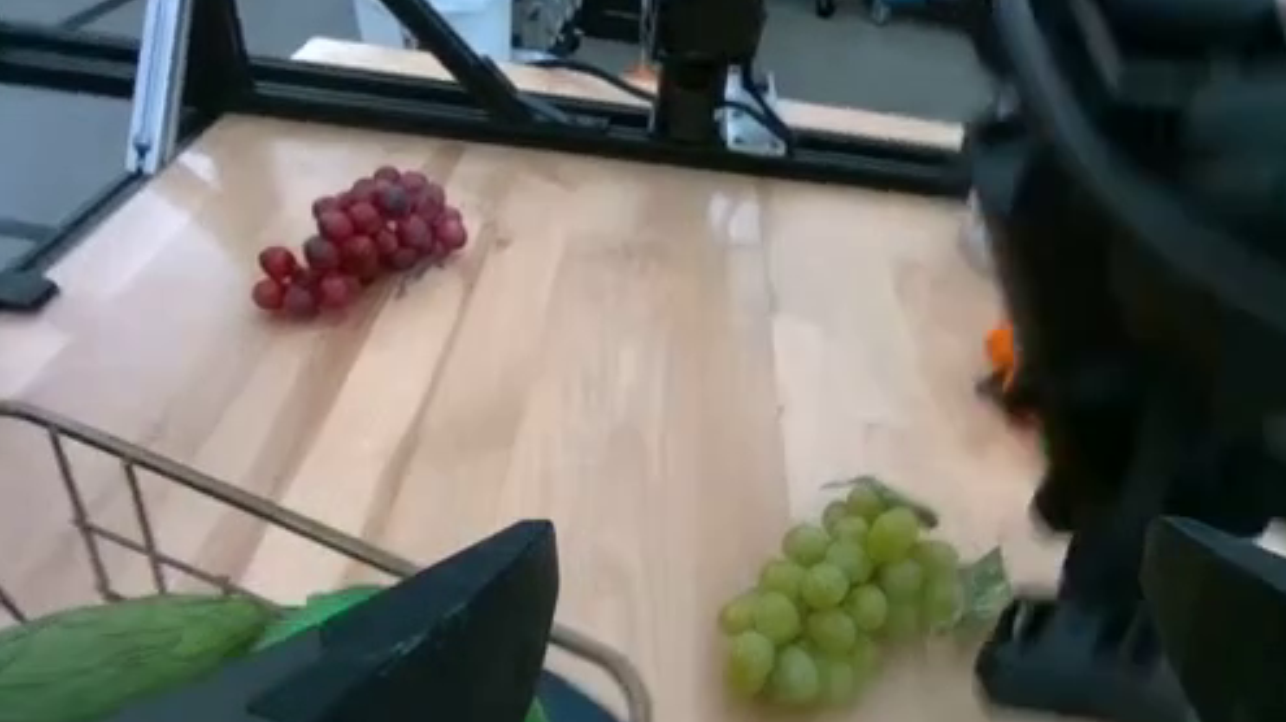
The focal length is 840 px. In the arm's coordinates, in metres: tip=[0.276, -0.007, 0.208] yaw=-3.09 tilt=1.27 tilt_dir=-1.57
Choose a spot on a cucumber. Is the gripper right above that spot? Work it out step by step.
Cucumber: pixel (50, 673)
Where the gripper would land: below the picture
Offset right in the picture: about -0.160 m
Offset up in the picture: about 0.038 m
Picture right, in the arm's axes = (cos(yaw), sin(yaw)) = (cos(-3.09), sin(-3.09)) = (-0.999, -0.052)
Picture up, in the arm's axes = (-sin(yaw), cos(yaw)) = (0.052, -0.999)
Move = offset right * picture right + offset up * picture up = -0.160 * (-0.999, -0.052) + 0.038 * (0.052, -0.999) = (0.162, -0.030) m
Goal = tip + move = (0.276, -0.007) + (0.162, -0.030) = (0.438, -0.037) m
Length of the move = sqrt(0.162^2 + (-0.030)^2) = 0.165 m
Lined up (within 0.02 m)? 0.165 >= 0.02, so no
